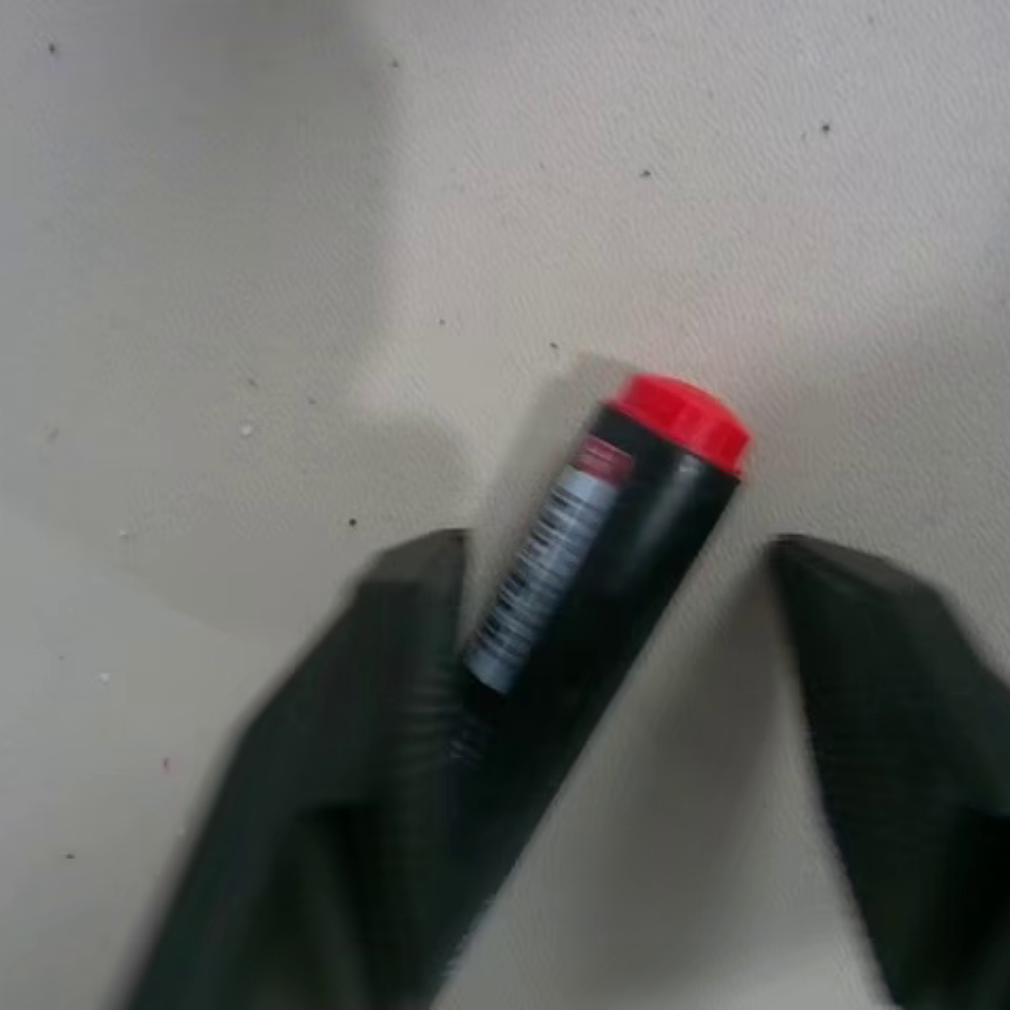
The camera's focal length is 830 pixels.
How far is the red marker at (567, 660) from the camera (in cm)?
9.5
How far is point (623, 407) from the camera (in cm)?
9.1
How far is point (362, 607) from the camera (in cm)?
8.2
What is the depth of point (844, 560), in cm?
8.9
